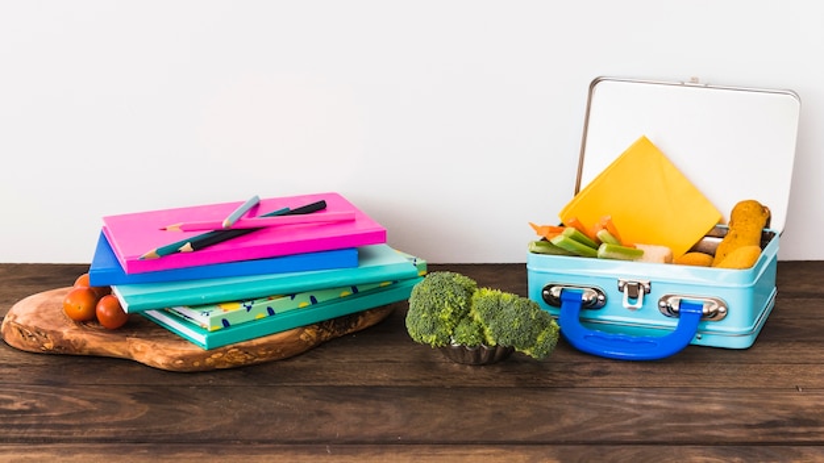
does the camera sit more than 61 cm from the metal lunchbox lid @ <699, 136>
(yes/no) Yes.
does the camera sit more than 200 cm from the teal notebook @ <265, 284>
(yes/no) No.
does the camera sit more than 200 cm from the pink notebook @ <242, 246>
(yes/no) No.
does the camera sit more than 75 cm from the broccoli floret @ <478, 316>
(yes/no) Yes.
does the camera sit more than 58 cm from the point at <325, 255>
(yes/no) Yes.
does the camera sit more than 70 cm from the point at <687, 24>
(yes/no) Yes.
